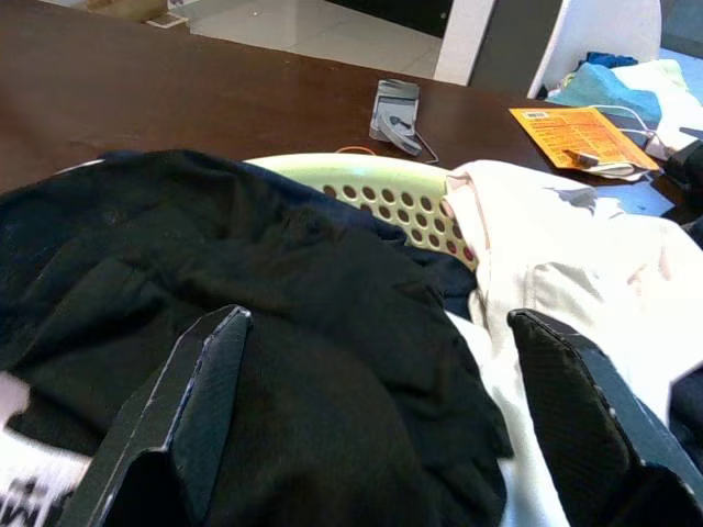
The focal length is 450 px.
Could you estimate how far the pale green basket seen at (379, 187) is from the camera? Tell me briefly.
29 cm.

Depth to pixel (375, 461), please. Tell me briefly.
Close to 9 cm.

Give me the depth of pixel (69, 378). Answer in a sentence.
Pixel (69, 378) sits about 11 cm away.

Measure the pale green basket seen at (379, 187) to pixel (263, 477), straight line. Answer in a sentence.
That's roughly 22 cm.

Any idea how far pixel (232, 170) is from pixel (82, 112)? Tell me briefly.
approx 39 cm

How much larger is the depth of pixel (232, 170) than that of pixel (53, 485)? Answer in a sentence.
Depth difference is 9 cm.

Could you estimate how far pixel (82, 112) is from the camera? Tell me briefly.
Looks like 49 cm.

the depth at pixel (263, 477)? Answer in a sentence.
The depth is 9 cm.

